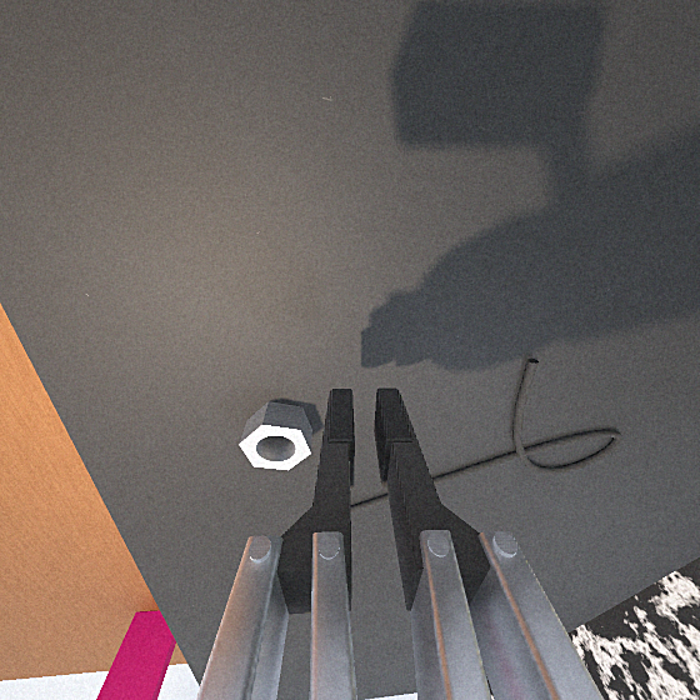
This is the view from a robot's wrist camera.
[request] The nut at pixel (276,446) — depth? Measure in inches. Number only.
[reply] 6.9
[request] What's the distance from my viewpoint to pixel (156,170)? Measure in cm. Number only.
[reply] 10.3
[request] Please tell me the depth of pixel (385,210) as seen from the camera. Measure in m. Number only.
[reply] 0.118
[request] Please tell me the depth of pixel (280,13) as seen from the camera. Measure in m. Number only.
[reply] 0.085
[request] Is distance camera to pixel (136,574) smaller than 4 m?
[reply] yes
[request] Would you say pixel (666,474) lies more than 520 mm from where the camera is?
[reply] no
